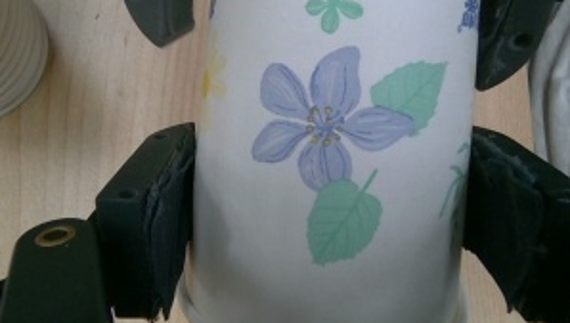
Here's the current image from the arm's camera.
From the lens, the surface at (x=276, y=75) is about seven centimetres away.
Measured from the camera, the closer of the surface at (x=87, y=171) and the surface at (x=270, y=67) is the surface at (x=270, y=67).
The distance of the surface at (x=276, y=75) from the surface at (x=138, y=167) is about three centimetres.
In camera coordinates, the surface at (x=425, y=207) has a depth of seven centimetres.
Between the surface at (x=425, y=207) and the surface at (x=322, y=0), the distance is four centimetres.
